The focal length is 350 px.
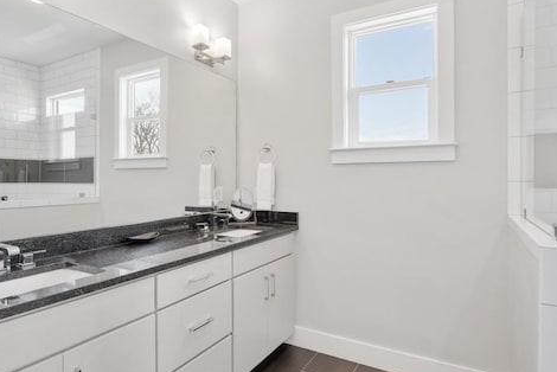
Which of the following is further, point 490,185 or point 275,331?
point 275,331

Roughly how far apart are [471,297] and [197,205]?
1.88 m

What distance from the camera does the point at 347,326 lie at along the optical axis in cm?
243

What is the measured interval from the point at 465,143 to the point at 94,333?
208 cm

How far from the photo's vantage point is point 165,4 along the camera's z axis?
7.43 ft

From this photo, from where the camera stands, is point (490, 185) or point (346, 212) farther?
point (346, 212)

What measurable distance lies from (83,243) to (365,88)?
198cm

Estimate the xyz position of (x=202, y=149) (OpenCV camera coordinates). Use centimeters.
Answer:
(-57, -27, 259)

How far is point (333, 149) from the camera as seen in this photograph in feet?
8.00

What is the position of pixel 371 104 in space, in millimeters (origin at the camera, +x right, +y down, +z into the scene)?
(650, -567, 2414)

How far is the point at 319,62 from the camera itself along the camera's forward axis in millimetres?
2509

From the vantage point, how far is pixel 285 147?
2666mm

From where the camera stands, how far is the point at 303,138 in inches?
102

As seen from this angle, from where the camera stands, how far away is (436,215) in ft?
7.03

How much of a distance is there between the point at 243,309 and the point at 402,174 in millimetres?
1292

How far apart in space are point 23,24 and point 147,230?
1.23 metres

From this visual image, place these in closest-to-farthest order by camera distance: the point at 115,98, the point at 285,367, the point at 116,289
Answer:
the point at 116,289 < the point at 115,98 < the point at 285,367

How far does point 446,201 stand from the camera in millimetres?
2116

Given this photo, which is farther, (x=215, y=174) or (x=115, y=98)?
(x=215, y=174)

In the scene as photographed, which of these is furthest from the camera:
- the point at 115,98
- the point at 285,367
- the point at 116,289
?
the point at 285,367

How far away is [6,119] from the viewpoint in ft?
4.93

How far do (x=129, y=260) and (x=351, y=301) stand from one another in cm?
152

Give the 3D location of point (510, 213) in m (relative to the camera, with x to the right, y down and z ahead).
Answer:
(1.29, 0.15, 1.93)
